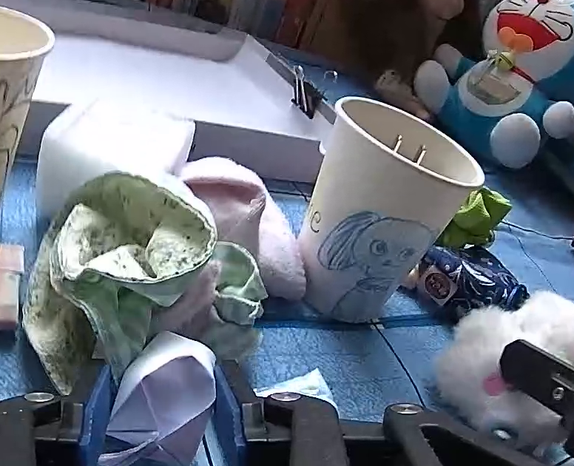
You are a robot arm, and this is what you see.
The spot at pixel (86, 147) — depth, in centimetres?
21.3 centimetres
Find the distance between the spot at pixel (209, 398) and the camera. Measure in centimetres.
13.2 centimetres
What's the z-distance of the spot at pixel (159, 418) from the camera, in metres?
0.126 metres
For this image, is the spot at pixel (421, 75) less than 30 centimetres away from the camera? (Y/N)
N
